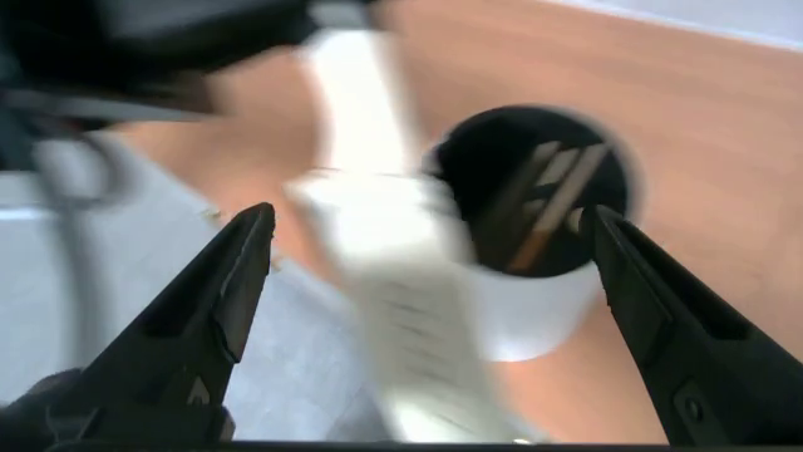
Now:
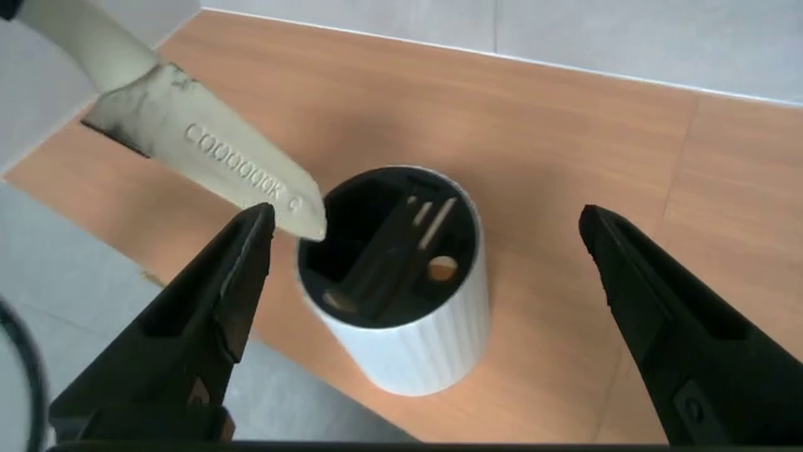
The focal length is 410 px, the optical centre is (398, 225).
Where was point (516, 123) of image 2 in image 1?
[617, 83]
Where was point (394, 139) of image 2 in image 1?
[478, 92]
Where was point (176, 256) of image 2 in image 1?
[244, 195]
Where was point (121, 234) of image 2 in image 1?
[187, 168]
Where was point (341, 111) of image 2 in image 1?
[419, 59]
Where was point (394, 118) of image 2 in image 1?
[478, 70]
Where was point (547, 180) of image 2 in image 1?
[652, 146]
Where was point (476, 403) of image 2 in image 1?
[569, 373]
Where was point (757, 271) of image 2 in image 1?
out of view
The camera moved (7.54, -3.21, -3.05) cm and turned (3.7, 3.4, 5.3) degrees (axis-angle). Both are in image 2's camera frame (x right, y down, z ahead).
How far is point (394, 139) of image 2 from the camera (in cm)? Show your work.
In image 1: (478, 92)
Lens distortion: small
Corrected for the turn = (478, 92) rotated by (-3.7, -3.4, -5.3) degrees = (441, 116)
Parallax in x = 441 − 394 = 47 px
Pixels from centre = 441 − 398 = 43 px
Depth = (focal length × move right − pixels from centre × move ahead) ÷ parallax = (410 × 7.54 − 43 × (-3.05)) ÷ 47 = (3091.4 − (-131.15)) ÷ 47 = 3222.55 ÷ 47 = 68.6 cm
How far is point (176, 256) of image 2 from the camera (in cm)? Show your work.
In image 1: (244, 195)
Lens distortion: small
Corrected for the turn = (244, 195) rotated by (-3.7, -3.4, -5.3) degrees = (215, 237)
Parallax in x = 215 − 176 = 39 px
Pixels from centre = 215 − 398 = -183 px
Depth = (focal length × move right − pixels from centre × move ahead) ÷ parallax = (410 × 7.54 − (-183) × (-3.05)) ÷ 39 = (3091.4 − 558.15) ÷ 39 = 2533.25 ÷ 39 = 65.0 cm
